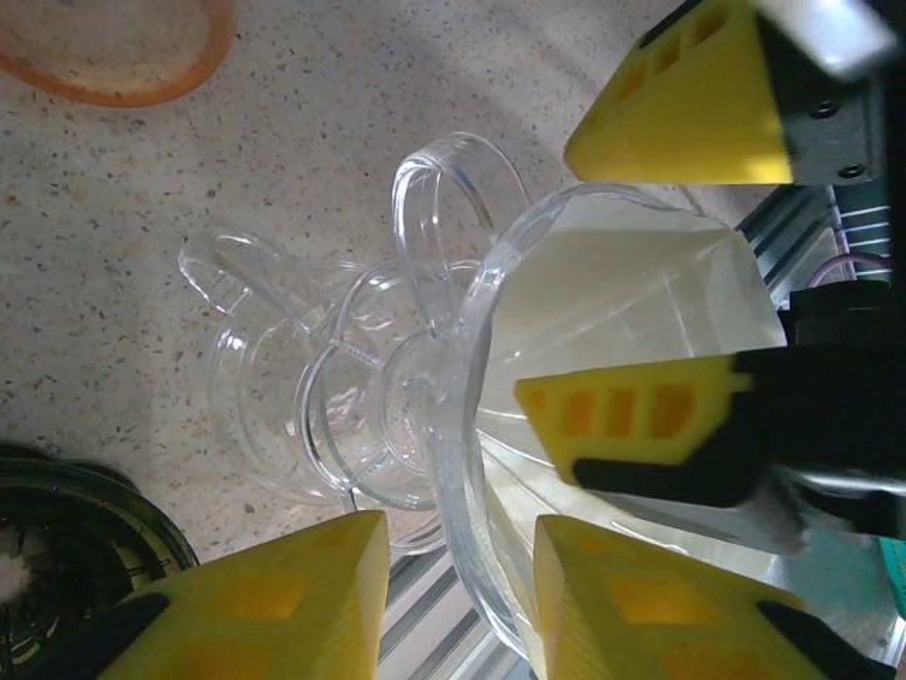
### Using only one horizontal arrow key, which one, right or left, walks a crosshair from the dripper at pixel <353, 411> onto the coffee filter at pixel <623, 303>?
right

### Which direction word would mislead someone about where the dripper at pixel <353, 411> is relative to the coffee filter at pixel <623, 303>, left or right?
right

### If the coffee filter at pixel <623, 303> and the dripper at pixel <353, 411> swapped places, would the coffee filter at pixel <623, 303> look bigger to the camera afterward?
no

